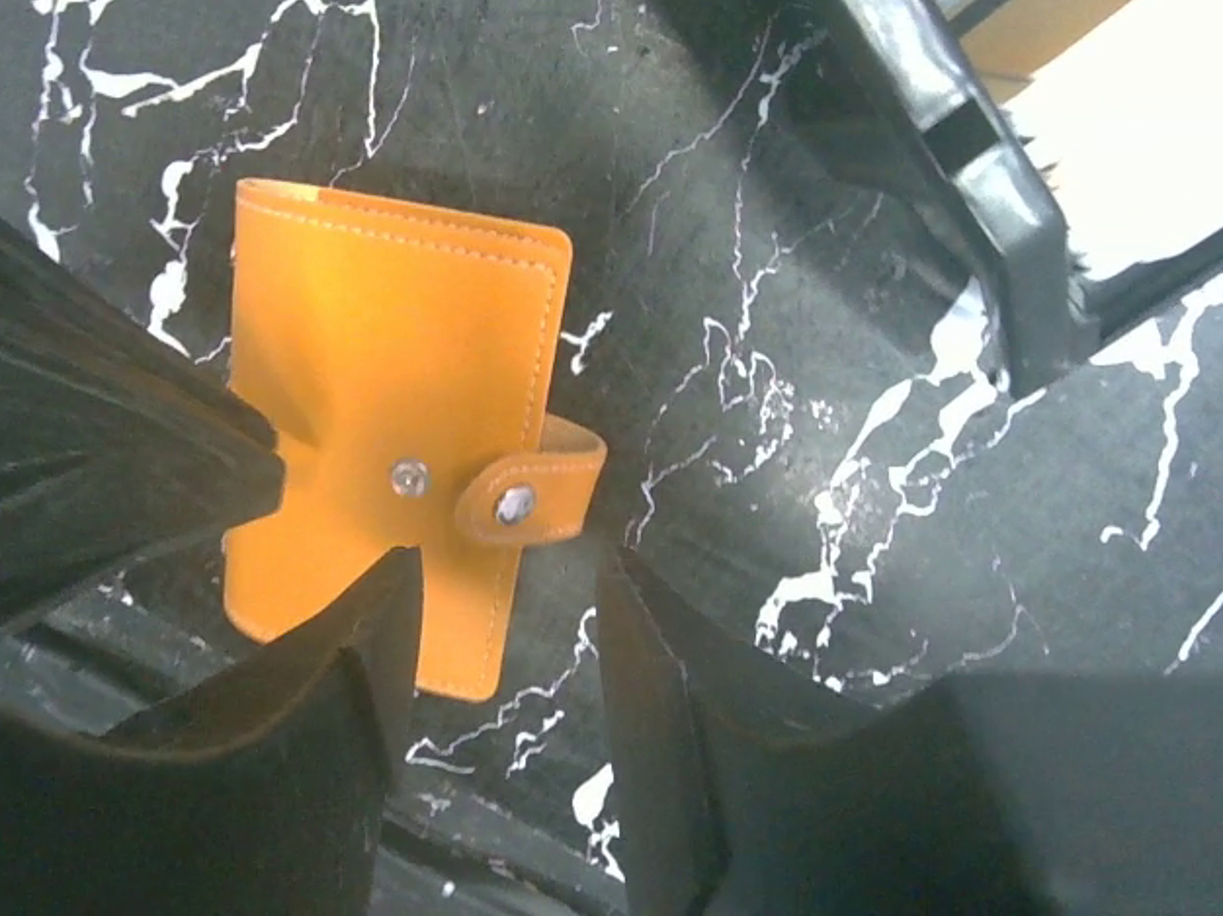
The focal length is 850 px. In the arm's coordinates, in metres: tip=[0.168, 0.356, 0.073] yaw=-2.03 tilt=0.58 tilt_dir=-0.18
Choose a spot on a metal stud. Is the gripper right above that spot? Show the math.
Metal stud: at (514, 506)
Going straight down, the gripper lands at: (532, 506)
Offset right in the picture ≈ -0.004 m
Offset up in the picture ≈ 0.000 m
Picture right, in the arm's axes = (cos(yaw), sin(yaw)) = (cos(-2.03), sin(-2.03)) = (-0.443, -0.896)
Picture up, in the arm's axes = (-sin(yaw), cos(yaw)) = (0.896, -0.443)
Move = offset right × picture right + offset up × picture up = -0.004 × (-0.443, -0.896) + 0.000 × (0.896, -0.443) = (0.002, 0.004) m
Goal = tip + move = (0.168, 0.356) + (0.002, 0.004) = (0.170, 0.360) m
Distance to move = √(0.002² + 0.004²) = 0.004 m
Lined up (within 0.02 m)? 0.004 < 0.02, so yes
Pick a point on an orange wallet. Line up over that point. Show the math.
Orange wallet: at (399, 295)
Going straight down, the gripper lands at: (532, 506)
Offset right in the picture ≈ -0.027 m
Offset up in the picture ≈ 0.043 m
Picture right, in the arm's axes = (cos(yaw), sin(yaw)) = (cos(-2.03), sin(-2.03)) = (-0.443, -0.896)
Picture up, in the arm's axes = (-sin(yaw), cos(yaw)) = (0.896, -0.443)
Move = offset right × picture right + offset up × picture up = -0.027 × (-0.443, -0.896) + 0.043 × (0.896, -0.443) = (0.050, 0.005) m
Goal = tip + move = (0.168, 0.356) + (0.050, 0.005) = (0.218, 0.361) m
Distance to move = √(0.050² + 0.005²) = 0.050 m
Lined up before moving (within 0.02 m)? 0.050 ≥ 0.02, so no
